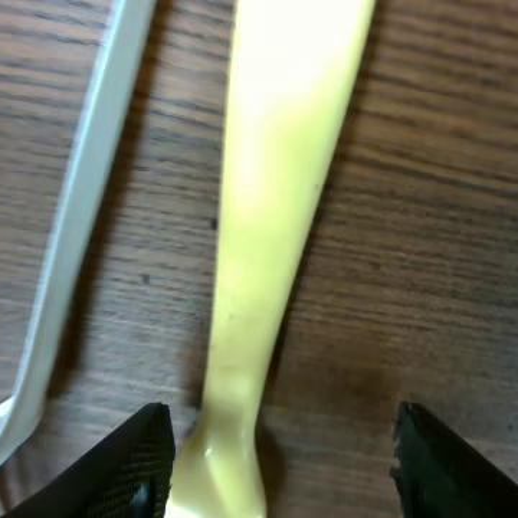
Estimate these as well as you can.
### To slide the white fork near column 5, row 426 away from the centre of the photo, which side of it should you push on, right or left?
right

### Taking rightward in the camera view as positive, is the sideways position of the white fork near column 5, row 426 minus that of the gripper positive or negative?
negative

